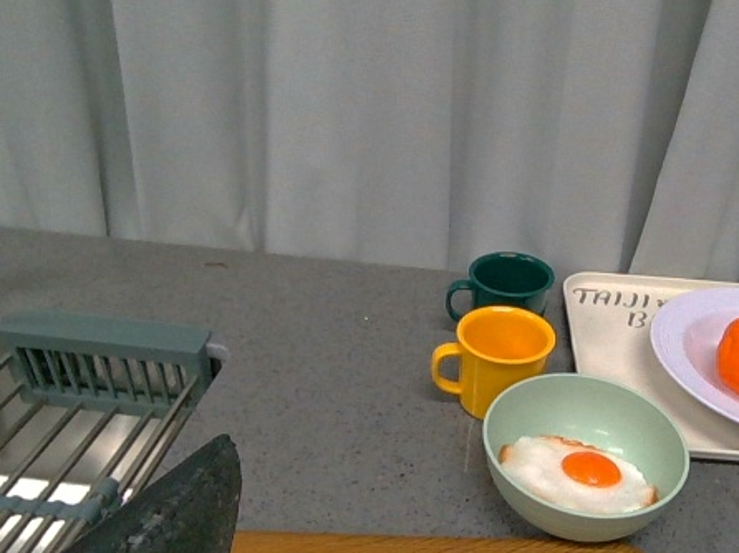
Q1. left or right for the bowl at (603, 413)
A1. Right.

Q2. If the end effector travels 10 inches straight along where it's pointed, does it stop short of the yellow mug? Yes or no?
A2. Yes.

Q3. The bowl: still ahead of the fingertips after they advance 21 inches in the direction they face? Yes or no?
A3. No.

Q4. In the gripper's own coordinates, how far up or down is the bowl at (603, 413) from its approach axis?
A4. 8.6 inches down.

